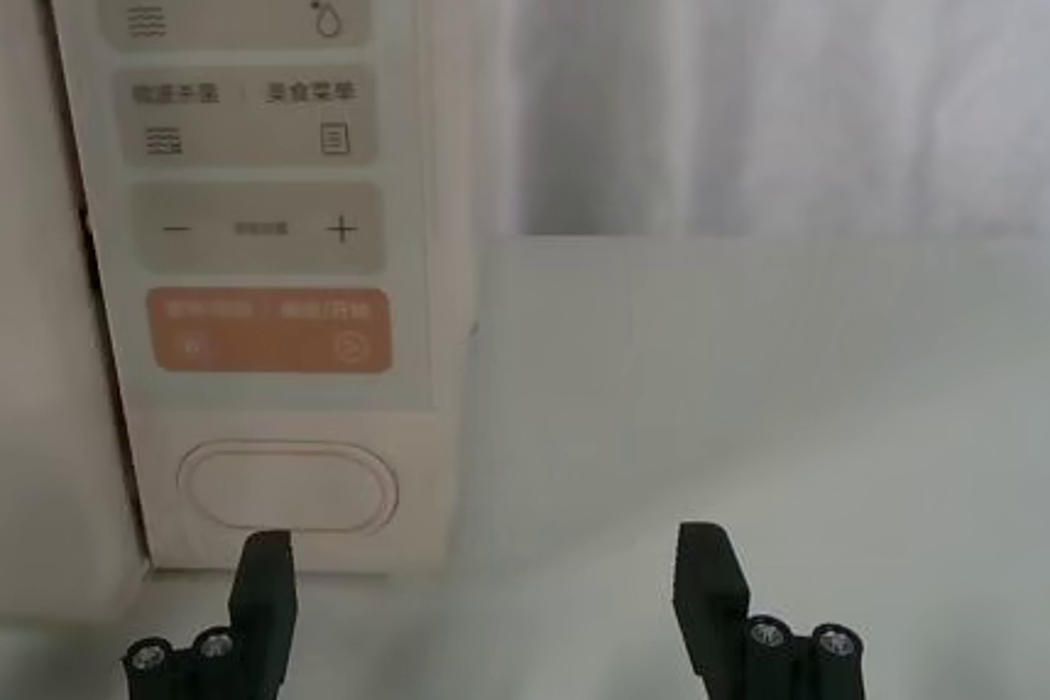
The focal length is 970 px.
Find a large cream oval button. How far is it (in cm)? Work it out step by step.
Location: (241, 485)
Opposite edges: (179, 484), (394, 489)
Size in the image = √((394 - 179)² + (489 - 484)²) = 215 px
Actual size ≈ 5.6 cm
Distance = focal length × actual size / size in the image = 970 × 5.6 / 215 = 25.3 cm
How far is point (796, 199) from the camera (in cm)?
57.4
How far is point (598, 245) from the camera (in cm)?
48.8
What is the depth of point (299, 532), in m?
0.26
